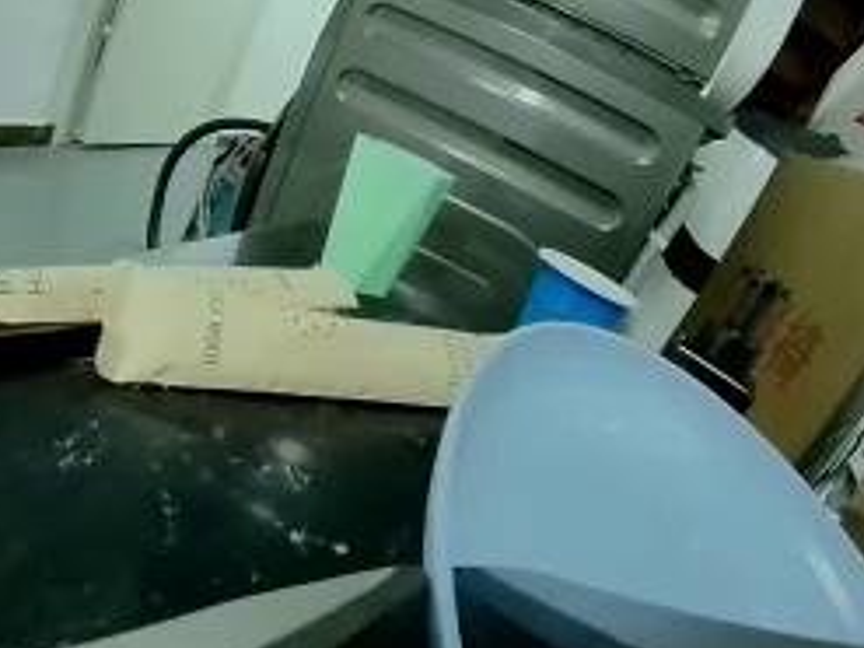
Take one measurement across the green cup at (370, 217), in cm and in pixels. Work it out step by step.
Real size ≈ 5.5 cm
Edge pixels: (338, 202), (417, 241)
Apparent size = √((417 - 338)² + (241 - 202)²) = 88 px
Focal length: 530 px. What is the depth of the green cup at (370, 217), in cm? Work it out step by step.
Depth = focal length · real size / apparent size = 530 · 5.5 / 88 = 33.1 cm
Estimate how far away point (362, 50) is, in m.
0.649
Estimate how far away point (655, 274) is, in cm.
124.3
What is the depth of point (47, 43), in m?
1.528
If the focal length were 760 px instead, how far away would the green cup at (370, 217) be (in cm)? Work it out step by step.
Depth = focal length · real size / apparent size = 760 · 5.5 / 88 = 47.5 cm
